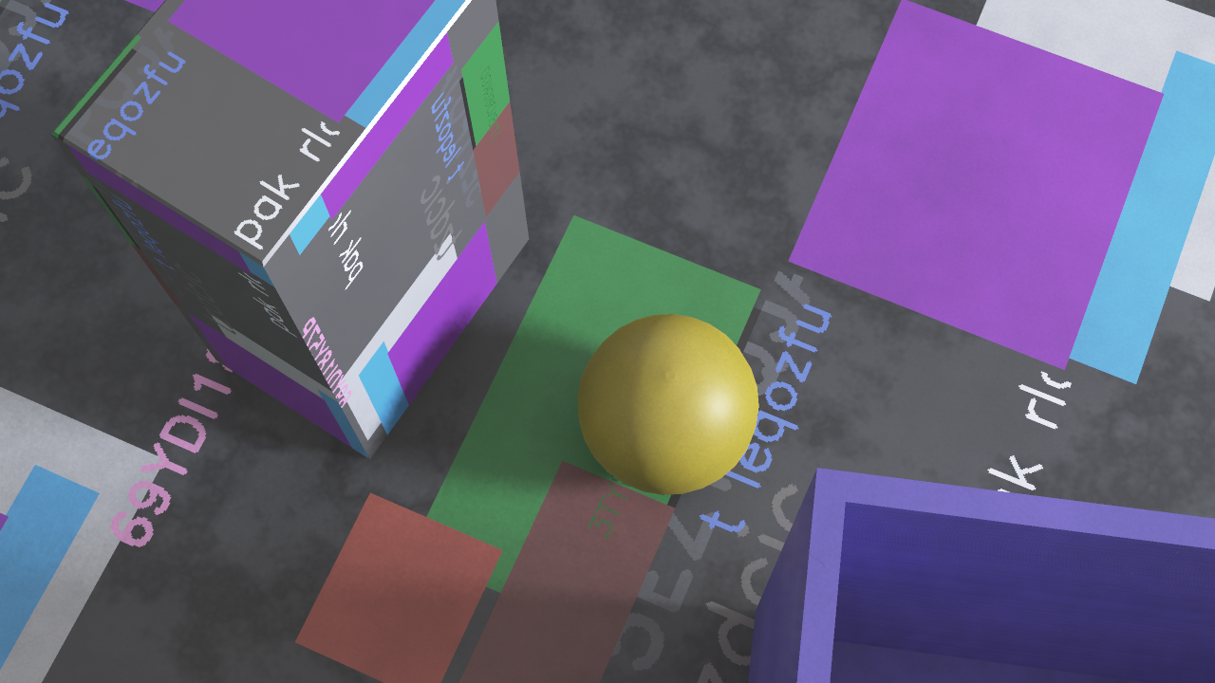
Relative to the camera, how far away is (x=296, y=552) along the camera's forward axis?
0.510 m

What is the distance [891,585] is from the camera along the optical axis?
0.411 meters

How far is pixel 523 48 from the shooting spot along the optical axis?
1.881 ft

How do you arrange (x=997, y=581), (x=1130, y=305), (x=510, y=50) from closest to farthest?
(x=997, y=581), (x=1130, y=305), (x=510, y=50)

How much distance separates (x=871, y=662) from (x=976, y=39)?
23.0cm

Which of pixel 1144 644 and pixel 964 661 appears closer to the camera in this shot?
pixel 1144 644

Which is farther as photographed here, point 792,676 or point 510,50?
point 510,50

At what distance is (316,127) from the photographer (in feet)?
1.239

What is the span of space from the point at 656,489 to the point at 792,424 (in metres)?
0.063

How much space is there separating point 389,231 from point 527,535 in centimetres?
13.0

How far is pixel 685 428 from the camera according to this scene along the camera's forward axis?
0.469 m

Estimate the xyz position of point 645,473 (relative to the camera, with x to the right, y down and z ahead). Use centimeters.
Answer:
(1.2, 4.0, 47.8)

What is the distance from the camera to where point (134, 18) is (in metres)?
0.579

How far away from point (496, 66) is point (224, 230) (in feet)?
0.323

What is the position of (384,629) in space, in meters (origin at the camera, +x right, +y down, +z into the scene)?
(-0.071, 0.091, 0.502)

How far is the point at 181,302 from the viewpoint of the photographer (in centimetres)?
47.3

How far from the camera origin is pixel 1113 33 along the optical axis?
57.3cm

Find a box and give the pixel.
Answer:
[313, 187]
